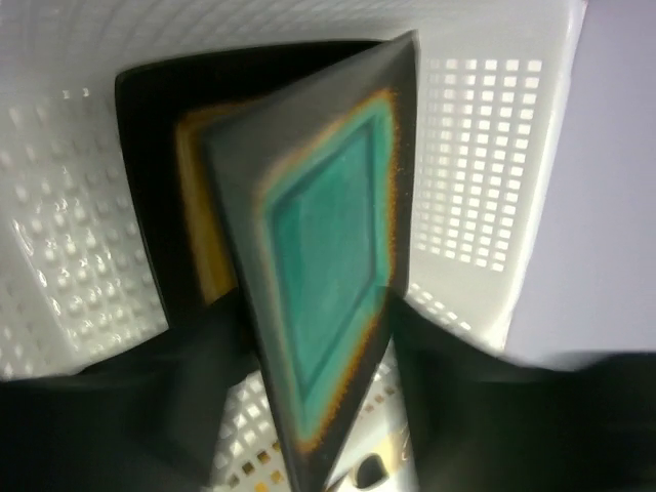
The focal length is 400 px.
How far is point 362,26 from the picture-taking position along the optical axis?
0.202 meters

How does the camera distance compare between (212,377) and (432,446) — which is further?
(212,377)

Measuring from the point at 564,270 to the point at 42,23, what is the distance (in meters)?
0.609

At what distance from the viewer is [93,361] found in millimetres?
216

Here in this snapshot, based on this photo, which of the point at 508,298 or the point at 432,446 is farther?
the point at 508,298

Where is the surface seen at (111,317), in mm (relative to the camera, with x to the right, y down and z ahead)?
(-118, 35, 214)

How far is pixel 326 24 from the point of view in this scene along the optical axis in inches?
7.29

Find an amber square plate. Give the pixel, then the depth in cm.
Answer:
(192, 205), 17.9 cm

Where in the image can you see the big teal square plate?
(328,267)

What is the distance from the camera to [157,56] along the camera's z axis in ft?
0.553

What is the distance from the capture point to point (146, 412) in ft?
0.211

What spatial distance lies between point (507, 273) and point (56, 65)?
31.4 cm

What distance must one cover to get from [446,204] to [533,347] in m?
0.425

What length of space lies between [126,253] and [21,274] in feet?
0.149

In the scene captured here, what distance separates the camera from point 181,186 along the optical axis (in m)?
0.176

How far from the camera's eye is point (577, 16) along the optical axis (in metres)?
0.229

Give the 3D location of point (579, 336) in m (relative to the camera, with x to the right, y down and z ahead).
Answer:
(0.357, 0.122, 0.569)

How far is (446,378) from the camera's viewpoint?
0.067m

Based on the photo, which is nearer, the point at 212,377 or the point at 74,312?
the point at 212,377
